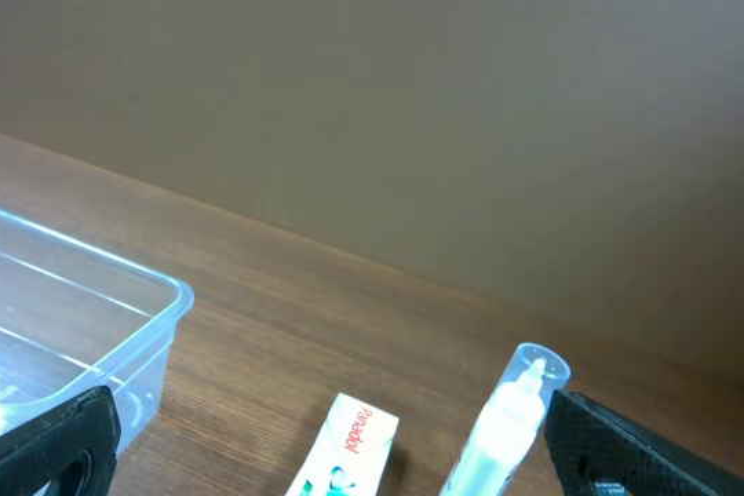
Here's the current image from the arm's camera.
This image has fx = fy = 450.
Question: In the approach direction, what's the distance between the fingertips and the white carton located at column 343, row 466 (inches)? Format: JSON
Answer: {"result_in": 5.0}

